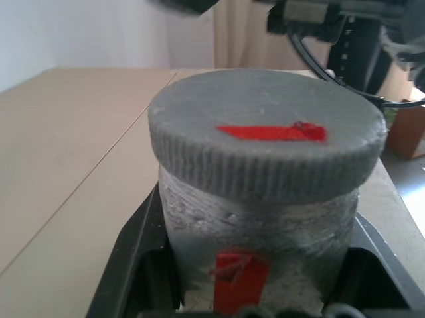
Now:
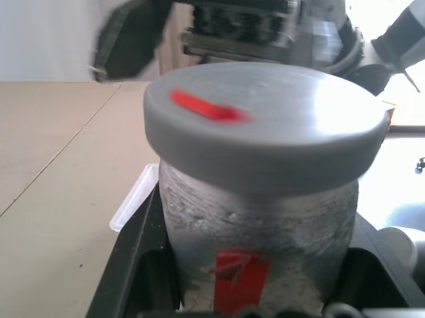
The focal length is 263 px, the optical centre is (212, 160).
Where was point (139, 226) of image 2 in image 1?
on the gripper
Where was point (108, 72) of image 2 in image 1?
moved
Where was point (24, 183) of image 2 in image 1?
[85, 171]
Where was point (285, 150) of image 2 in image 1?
moved
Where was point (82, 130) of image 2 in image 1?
[140, 118]
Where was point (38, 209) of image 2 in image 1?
[96, 200]
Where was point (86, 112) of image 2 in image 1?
[144, 100]
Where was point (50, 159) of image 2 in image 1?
[109, 148]
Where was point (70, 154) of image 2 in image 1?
[127, 144]
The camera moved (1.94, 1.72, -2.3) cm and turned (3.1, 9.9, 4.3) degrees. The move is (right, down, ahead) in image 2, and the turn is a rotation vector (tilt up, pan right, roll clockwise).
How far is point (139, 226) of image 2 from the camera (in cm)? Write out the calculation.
Same point in image 1: it moves with the camera, so can't triangulate
Estimated depth ≈ 6.6 cm
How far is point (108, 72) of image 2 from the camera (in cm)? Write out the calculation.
Same point in image 1: it moved, so can't triangulate
Estimated depth ≈ 9.5 cm
